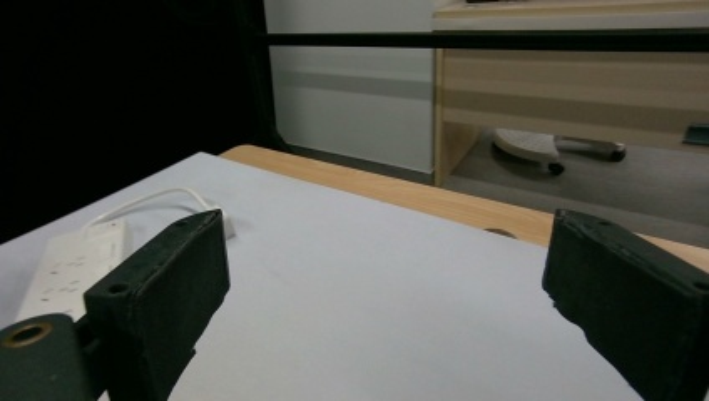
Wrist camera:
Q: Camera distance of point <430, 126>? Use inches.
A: roughly 59.3 inches
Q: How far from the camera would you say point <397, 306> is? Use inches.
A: roughly 13.1 inches
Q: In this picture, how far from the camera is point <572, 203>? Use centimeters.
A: roughly 143.9 centimeters
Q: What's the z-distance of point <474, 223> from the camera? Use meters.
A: roughly 0.457 meters
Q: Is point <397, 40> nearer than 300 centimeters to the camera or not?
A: yes
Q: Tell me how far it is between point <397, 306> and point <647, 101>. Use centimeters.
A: roughly 121.5 centimeters
